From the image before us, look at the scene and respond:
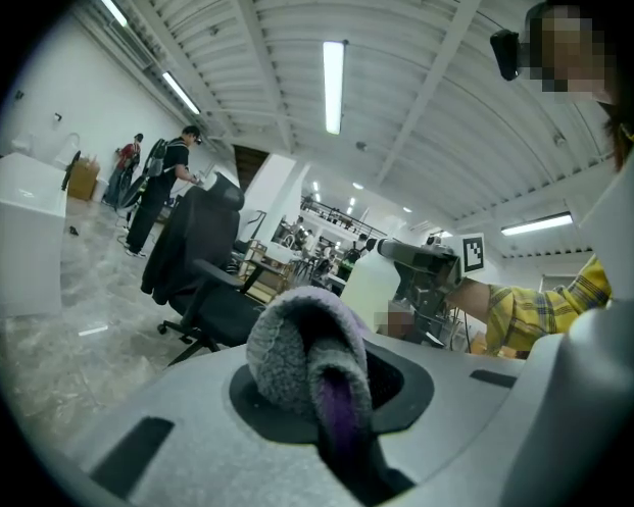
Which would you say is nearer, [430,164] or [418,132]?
[418,132]

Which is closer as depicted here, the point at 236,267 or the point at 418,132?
the point at 418,132

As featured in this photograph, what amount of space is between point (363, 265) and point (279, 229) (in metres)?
3.524

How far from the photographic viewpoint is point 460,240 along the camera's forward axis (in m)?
0.179

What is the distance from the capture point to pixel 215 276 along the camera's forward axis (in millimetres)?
537

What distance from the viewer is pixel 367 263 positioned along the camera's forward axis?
8.53 inches

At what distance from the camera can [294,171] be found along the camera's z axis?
9.580ft

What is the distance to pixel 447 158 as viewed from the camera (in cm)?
153.7

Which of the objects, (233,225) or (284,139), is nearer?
(233,225)

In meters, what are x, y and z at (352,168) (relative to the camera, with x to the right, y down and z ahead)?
(0.712, -1.720, 2.847)

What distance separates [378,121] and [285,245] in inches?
103.54

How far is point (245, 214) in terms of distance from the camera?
10.779 feet

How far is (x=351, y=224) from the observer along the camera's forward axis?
4937 mm

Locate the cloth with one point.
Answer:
[297, 344]

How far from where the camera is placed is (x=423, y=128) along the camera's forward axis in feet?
4.451

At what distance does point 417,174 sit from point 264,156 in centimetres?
350.9

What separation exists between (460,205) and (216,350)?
3.906m

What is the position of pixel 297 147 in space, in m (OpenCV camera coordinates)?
(-0.441, -2.323, 2.986)
